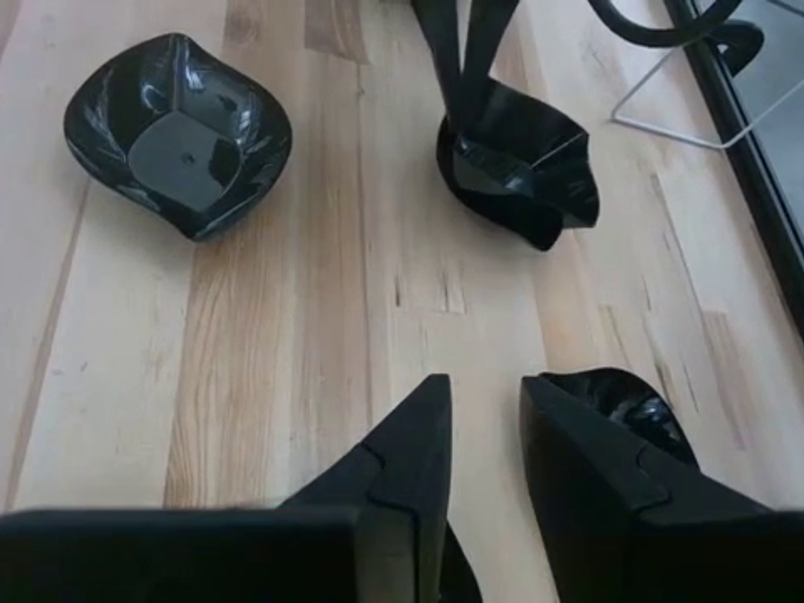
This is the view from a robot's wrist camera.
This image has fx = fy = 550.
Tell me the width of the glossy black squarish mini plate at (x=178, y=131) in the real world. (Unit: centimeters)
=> about 8.5 centimeters
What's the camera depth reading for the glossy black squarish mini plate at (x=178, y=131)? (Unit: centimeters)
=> about 24.4 centimeters
